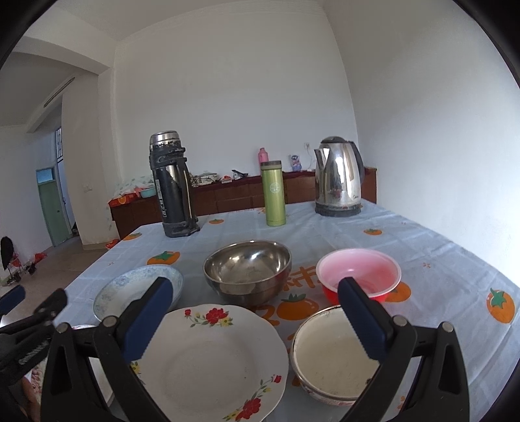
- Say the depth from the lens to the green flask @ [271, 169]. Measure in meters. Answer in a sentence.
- The green flask @ [271, 169] lies at roughly 0.534 meters from the camera.
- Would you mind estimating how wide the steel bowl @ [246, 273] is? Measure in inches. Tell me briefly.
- The steel bowl @ [246, 273] measures 4.3 inches across.
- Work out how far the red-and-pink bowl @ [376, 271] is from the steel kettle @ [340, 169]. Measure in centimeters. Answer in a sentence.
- Measured in 3D, the distance from the red-and-pink bowl @ [376, 271] to the steel kettle @ [340, 169] is 39.8 centimeters.
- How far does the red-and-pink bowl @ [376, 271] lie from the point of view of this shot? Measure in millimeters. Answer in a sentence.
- The camera sees the red-and-pink bowl @ [376, 271] at a depth of 242 millimeters.
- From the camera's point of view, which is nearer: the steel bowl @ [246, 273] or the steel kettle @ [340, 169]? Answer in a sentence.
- Between the steel bowl @ [246, 273] and the steel kettle @ [340, 169], the one more in the foreground is the steel bowl.
